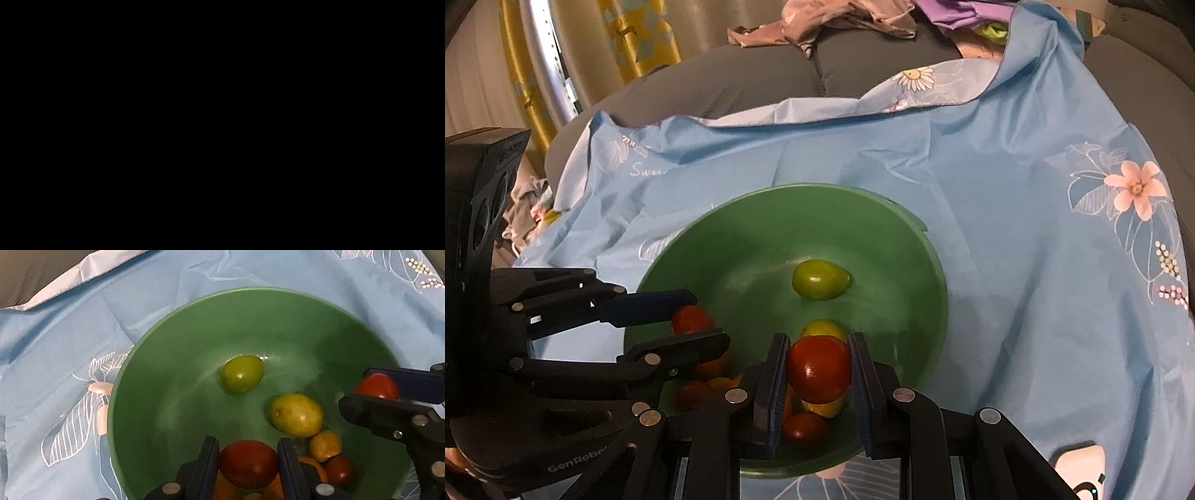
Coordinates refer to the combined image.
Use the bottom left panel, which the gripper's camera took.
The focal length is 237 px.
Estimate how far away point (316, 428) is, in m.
0.183
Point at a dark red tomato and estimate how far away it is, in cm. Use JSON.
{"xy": [248, 463], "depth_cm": 10.7}
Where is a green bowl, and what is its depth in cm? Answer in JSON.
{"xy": [157, 379], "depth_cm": 18.4}
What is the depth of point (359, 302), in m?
0.292
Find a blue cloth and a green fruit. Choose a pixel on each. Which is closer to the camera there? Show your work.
Blue cloth: pixel (56, 372), depth ≈ 24.4 cm
Green fruit: pixel (242, 374), depth ≈ 20.9 cm
Compare the depths: 20.9 < 24.4
Answer: green fruit
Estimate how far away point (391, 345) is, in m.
0.238
